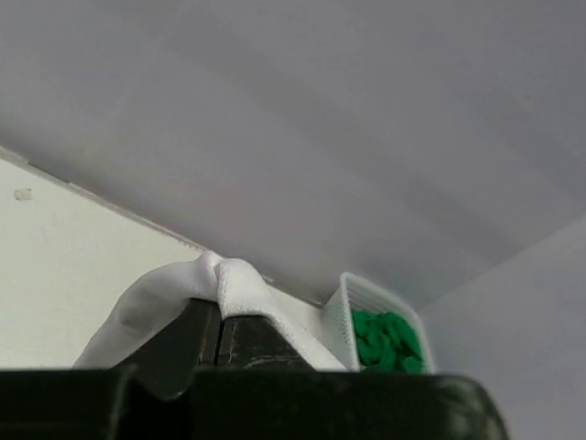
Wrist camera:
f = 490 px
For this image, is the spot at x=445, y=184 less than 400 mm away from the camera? no
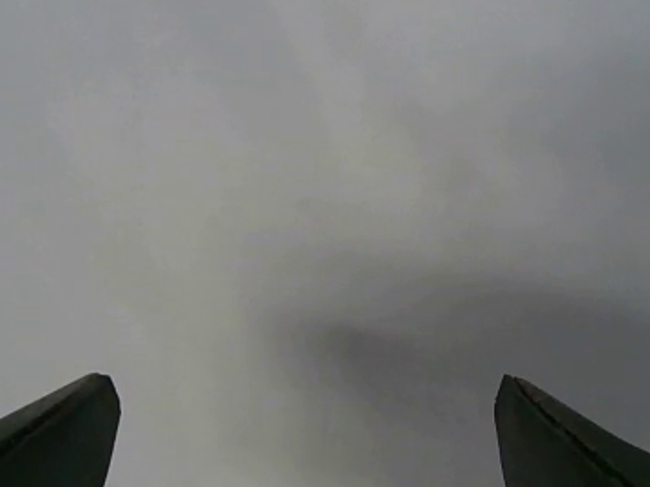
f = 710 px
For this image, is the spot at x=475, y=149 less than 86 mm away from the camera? no
